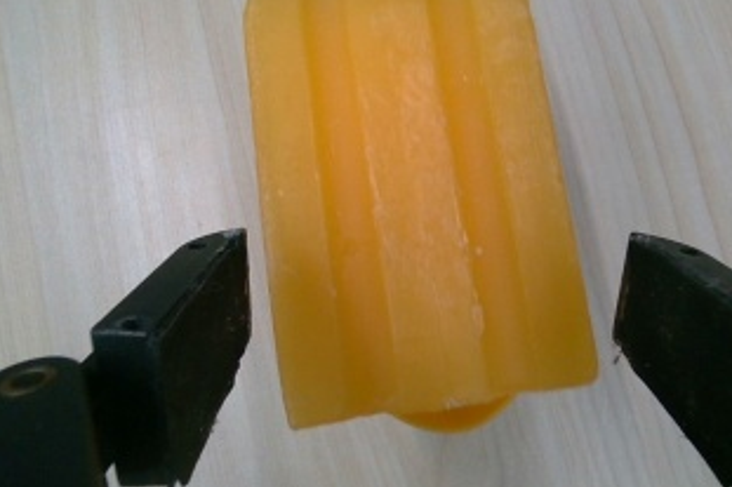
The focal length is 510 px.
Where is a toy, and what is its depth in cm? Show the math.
Position in the image: (415, 175)
Edges: (261, 213), (563, 180)
Size in pixels = sqrt((563 - 261)**2 + (213 - 180)**2) = 304 px
True size ~ 6.8 cm
Depth = focal length * true size / size in pixels = 510 * 6.8 / 304 = 11.4 cm
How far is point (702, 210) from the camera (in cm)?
20.0
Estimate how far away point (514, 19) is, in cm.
12.0
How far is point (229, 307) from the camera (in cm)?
8.7
